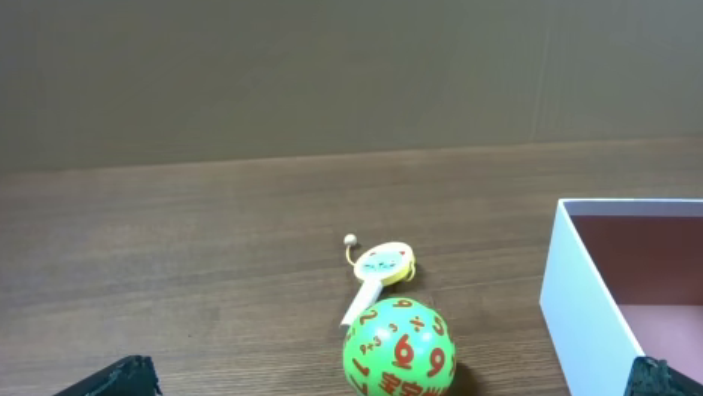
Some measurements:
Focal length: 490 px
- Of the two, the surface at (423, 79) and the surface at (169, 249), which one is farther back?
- the surface at (423, 79)
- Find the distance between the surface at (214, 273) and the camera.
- 42.4 cm
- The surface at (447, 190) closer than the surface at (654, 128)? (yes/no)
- yes
